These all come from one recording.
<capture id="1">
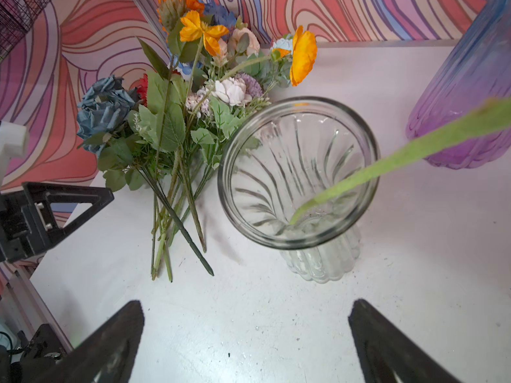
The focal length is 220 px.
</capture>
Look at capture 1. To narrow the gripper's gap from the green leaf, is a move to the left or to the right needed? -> left
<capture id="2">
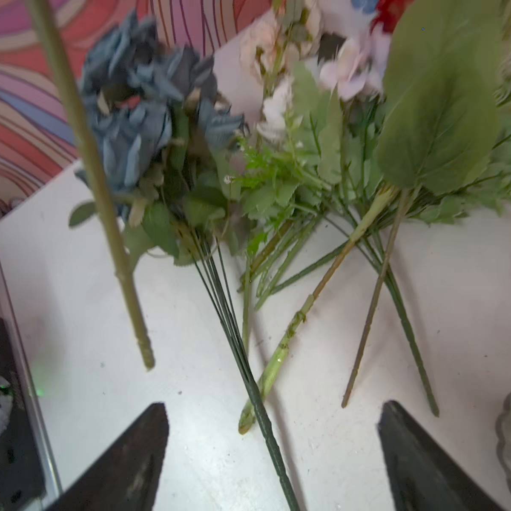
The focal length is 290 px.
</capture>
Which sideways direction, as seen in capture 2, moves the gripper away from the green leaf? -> left
